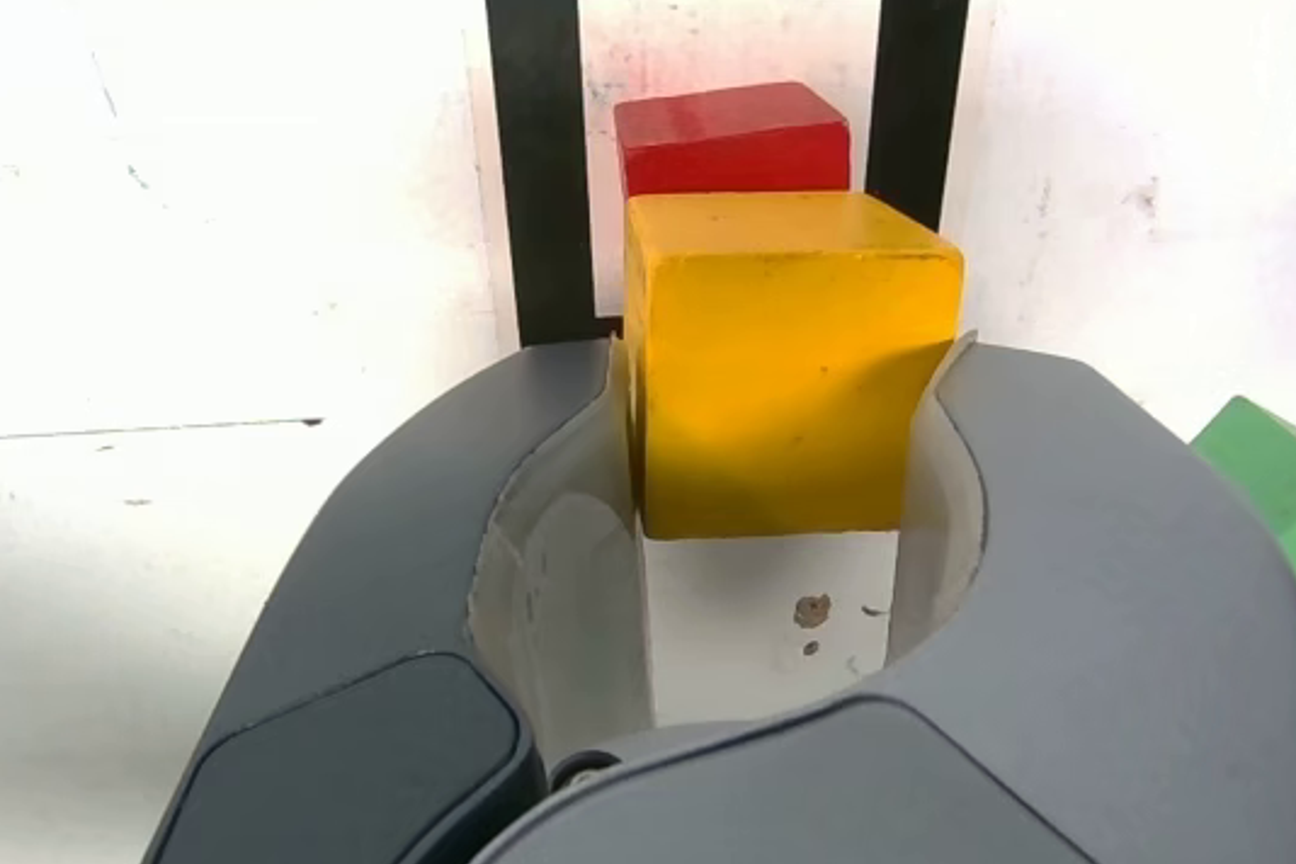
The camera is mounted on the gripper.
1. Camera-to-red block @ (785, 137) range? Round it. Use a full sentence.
Looking through the camera, the red block @ (785, 137) is about 16 centimetres away.
